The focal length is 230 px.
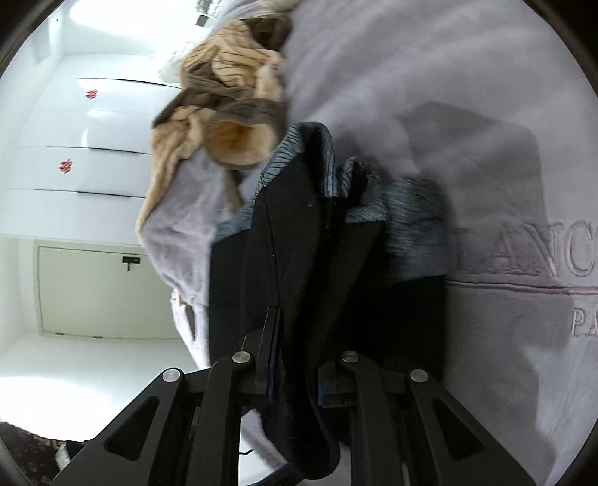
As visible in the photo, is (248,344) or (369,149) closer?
(248,344)

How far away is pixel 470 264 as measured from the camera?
97 millimetres

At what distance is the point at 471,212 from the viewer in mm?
95

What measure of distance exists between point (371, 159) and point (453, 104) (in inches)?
2.66

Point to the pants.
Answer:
(299,280)

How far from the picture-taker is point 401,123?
0.11 meters

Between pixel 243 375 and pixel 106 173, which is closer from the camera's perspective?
pixel 243 375

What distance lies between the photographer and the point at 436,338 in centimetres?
9.6

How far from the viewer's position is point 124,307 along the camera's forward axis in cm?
163.7

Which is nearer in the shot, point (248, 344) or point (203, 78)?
point (248, 344)

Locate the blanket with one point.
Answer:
[411,75]

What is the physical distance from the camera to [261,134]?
25.4 centimetres

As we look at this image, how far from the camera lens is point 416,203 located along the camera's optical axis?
0.331 feet

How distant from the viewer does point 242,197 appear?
0.29 metres

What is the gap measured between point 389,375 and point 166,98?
2199mm

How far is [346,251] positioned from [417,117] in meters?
0.09

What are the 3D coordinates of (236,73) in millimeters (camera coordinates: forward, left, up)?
(316, 108, 331)

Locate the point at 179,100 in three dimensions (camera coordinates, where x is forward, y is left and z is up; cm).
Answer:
(36.1, 24.4, 32.4)
